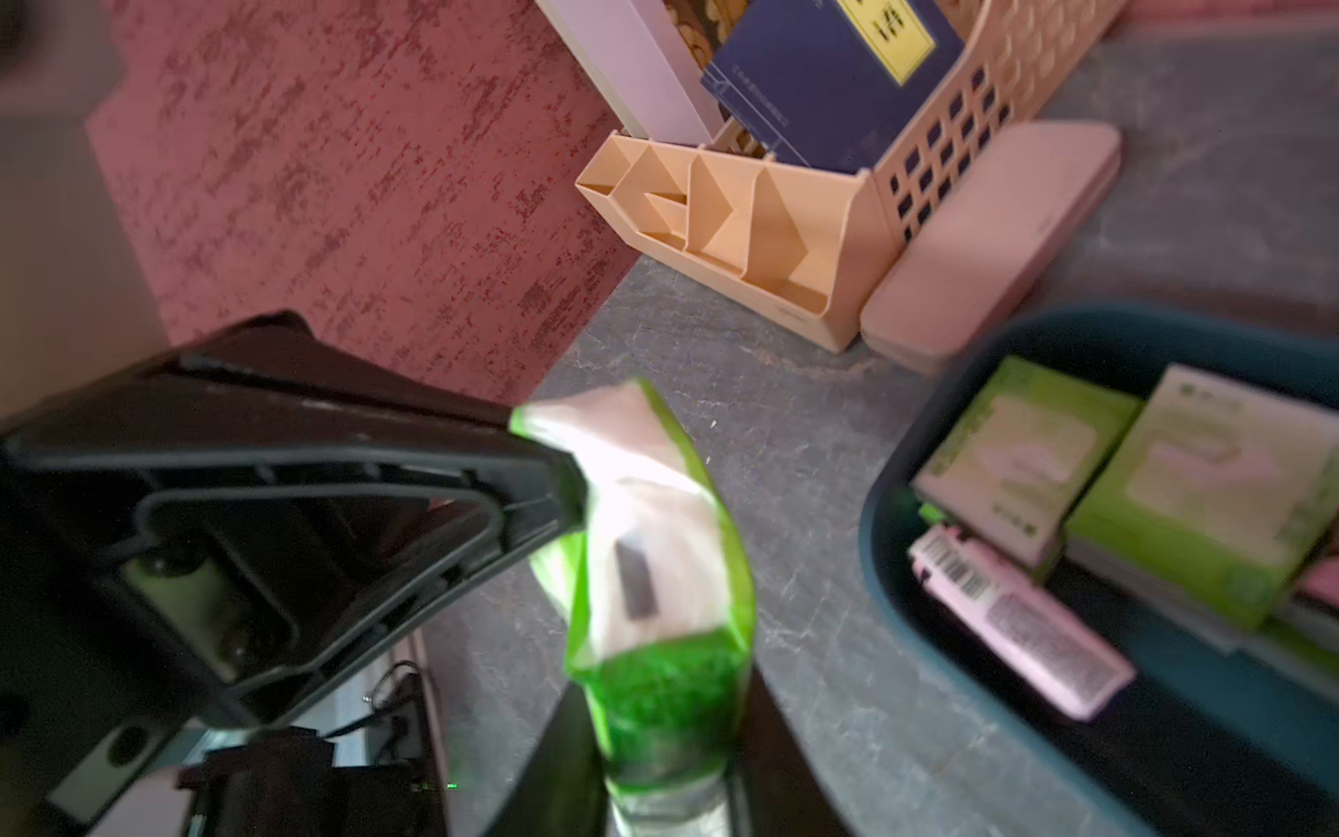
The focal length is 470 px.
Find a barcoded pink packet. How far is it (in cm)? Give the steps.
Position in the image: (1025, 626)
Edge pixels: (990, 649), (1043, 589)
Size in the image = √((1043 - 990)² + (649 - 589)²) = 80 px
Physical size ≈ 3.0 cm
Distance = focal length · physical size / size in the image = 470 · 3.0 / 80 = 17.6 cm
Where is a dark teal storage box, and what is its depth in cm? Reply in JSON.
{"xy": [1211, 748], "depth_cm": 17.3}
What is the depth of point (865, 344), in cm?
32.9
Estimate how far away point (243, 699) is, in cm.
8.8
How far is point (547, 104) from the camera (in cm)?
48.4
